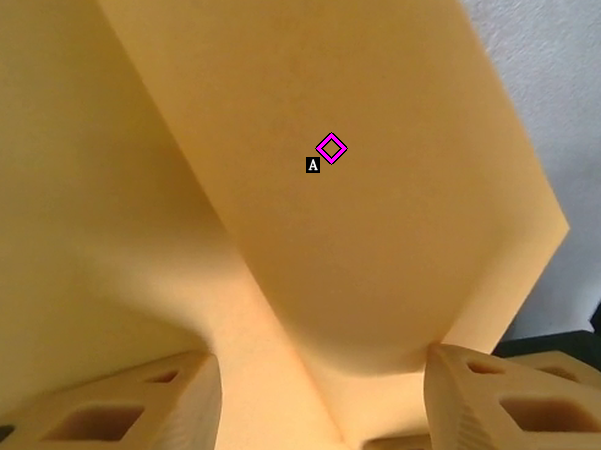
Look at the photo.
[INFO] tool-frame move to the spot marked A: Right: 0.1 inches; up: 1.7 inches; forward: 0.2 inches
